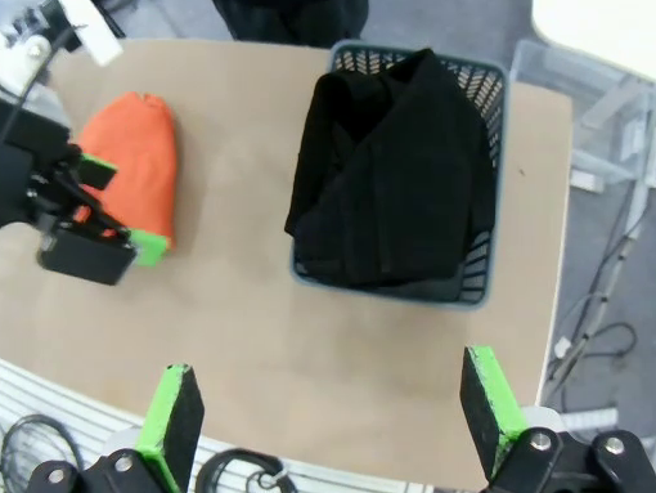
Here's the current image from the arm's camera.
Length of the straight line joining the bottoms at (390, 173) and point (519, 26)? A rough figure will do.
That's roughly 61 inches.

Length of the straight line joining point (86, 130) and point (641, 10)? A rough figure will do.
That's roughly 39 inches.

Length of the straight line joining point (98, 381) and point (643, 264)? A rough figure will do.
That's roughly 66 inches.

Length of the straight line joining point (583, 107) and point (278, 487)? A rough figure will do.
That's roughly 62 inches.

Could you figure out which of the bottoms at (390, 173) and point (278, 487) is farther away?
Point (278, 487) lies farther out.

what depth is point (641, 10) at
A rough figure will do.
That's 26 inches.

